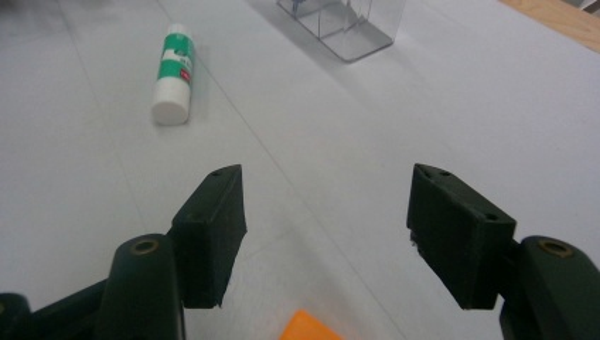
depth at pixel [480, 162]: 213 mm
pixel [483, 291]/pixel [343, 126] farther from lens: pixel [343, 126]
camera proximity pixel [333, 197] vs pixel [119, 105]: pixel [333, 197]
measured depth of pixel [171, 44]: 249 mm
